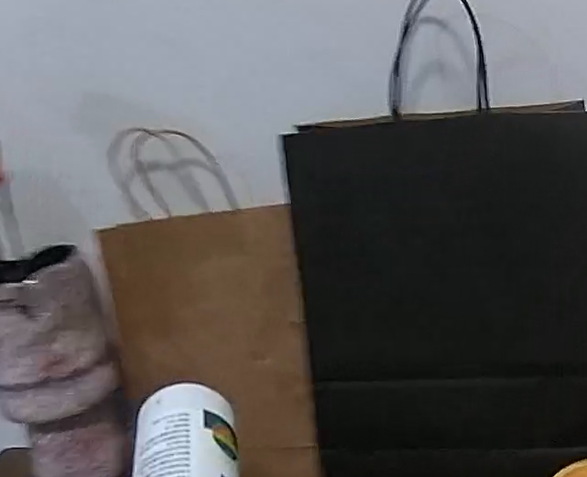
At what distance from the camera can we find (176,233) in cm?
61.0

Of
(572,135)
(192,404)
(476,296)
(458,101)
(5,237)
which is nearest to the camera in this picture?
(192,404)

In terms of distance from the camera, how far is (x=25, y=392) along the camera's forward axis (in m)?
0.608

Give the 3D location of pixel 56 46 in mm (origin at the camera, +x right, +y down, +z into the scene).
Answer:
(-228, -201, 639)

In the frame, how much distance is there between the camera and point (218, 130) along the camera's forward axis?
24.80 inches

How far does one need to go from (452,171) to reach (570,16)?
198mm

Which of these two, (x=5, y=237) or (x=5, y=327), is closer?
(x=5, y=327)

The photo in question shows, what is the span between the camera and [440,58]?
22.44 inches

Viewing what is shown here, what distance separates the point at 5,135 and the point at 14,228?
0.343 ft

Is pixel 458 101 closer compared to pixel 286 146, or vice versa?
pixel 286 146

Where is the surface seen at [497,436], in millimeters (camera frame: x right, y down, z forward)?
(169, 153, 520)

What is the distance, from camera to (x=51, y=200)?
0.689m

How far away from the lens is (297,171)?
519 mm

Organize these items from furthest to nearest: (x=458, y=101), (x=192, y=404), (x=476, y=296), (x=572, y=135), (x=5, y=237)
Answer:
(x=5, y=237)
(x=458, y=101)
(x=476, y=296)
(x=572, y=135)
(x=192, y=404)

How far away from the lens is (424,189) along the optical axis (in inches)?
19.53

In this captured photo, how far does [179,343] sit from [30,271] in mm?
171

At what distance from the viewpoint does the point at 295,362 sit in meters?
0.589

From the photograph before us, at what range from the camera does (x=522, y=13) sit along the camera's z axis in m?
0.542

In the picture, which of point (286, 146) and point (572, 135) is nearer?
point (572, 135)

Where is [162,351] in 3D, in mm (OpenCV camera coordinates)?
(-125, 107, 639)

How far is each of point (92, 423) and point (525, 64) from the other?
53.6cm

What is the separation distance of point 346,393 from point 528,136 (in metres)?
0.251

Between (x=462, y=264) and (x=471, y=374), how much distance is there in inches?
3.49
